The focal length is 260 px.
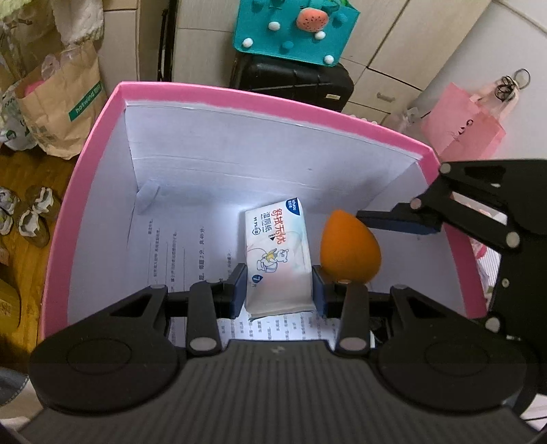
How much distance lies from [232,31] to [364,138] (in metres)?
0.731

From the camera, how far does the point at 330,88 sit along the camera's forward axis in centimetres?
65.2

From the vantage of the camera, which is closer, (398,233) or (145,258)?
(145,258)

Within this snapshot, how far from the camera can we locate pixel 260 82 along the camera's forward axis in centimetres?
60.2

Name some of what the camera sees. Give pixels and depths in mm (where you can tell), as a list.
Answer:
- teal felt bag (293, 30): 509 mm
- orange egg-shaped sponge (348, 247): 145 mm
- pink box (259, 101): 119 mm
- black suitcase (293, 81): 615 mm
- pink bag (461, 126): 683 mm
- brown paper bag (65, 102)

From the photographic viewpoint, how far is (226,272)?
17.5 cm

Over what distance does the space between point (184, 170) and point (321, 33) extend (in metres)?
0.570

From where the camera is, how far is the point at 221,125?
5.06 inches

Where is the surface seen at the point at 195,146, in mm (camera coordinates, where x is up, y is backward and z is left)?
(38, -140, 47)

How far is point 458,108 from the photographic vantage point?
0.681 metres

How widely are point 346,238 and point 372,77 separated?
958 mm

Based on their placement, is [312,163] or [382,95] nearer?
[312,163]

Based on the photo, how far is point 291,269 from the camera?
0.473 feet

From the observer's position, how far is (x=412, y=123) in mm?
957

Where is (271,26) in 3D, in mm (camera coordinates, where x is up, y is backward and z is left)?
(434, -488, 9)

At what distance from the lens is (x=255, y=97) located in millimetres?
117

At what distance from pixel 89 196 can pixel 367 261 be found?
14.5 centimetres

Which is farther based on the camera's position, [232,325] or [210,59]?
[210,59]
